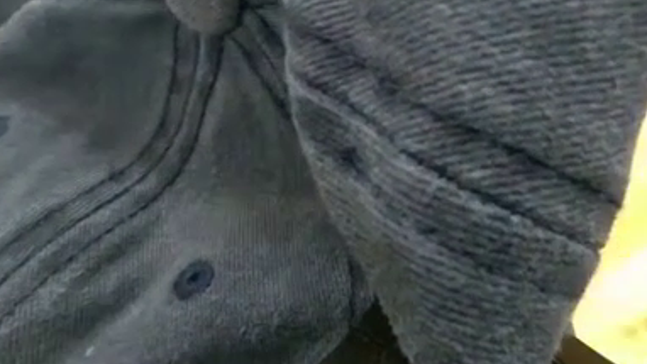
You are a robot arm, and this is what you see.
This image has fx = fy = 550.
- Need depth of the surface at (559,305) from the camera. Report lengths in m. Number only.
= 0.06
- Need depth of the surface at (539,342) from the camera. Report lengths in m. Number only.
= 0.06
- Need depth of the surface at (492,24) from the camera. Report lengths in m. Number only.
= 0.07
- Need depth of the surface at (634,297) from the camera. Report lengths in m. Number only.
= 0.43
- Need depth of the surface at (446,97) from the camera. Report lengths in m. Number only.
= 0.07
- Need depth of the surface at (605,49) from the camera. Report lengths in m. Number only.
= 0.06
